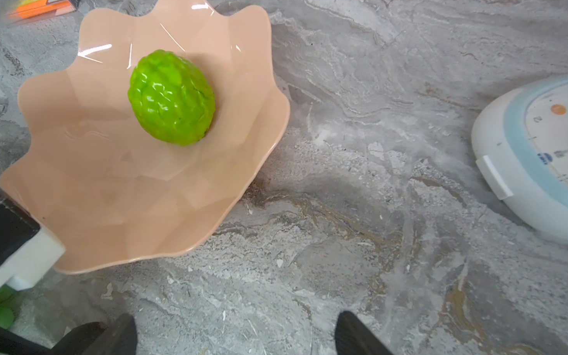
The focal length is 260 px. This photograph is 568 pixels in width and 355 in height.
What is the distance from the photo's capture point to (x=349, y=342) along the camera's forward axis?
0.315 ft

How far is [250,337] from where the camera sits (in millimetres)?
197

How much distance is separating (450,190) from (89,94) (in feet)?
1.123

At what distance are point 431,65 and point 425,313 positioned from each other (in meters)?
0.200

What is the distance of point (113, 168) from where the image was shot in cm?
23.1

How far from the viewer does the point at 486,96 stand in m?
0.255

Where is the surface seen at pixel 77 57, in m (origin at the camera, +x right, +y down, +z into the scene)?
(-0.212, -0.116, 0.235)

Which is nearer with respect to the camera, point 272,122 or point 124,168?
point 272,122

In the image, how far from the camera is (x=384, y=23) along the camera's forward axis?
0.952 ft

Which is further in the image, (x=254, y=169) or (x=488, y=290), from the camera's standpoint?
(x=488, y=290)

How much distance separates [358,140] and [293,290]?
13.3 cm

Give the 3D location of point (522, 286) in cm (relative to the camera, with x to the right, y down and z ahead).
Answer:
(15.6, 6.8, 20.6)

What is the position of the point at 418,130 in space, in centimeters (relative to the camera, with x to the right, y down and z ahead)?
(11.1, -3.7, 24.8)

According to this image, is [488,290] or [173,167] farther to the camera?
[173,167]

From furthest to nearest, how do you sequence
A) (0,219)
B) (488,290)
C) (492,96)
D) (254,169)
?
(492,96) → (488,290) → (254,169) → (0,219)

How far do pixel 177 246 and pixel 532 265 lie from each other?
0.241m

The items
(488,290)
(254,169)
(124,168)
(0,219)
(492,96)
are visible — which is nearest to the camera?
(0,219)

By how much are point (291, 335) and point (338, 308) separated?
40 millimetres

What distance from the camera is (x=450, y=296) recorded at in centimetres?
20.5

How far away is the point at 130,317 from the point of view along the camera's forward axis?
0.074 meters

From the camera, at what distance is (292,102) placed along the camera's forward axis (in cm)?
26.5

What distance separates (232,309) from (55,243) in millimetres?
133

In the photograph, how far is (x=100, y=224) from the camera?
0.190m
